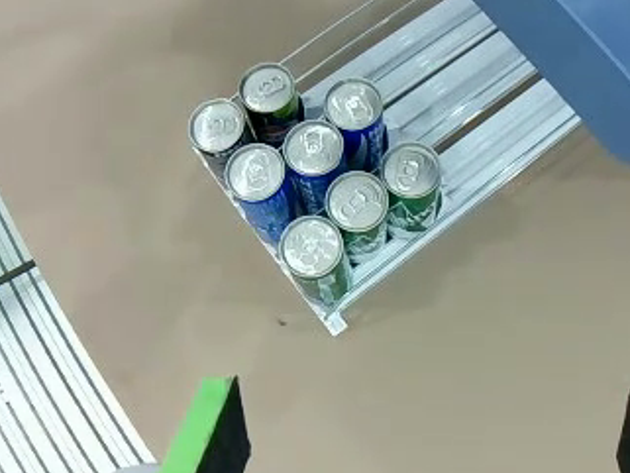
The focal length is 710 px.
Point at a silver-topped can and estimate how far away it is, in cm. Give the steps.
Location: (358, 195)
Endpoints: (339, 224), (388, 200)
Span in the image = √((388 − 339)² + (224 − 200)²) = 55 px
Actual span ≈ 4.5 cm
Depth = focal length × actual span / span in the image = 710 × 4.5 / 55 = 58.1 cm
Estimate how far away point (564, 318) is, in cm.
69.2
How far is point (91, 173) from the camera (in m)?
0.726
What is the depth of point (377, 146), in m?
0.638
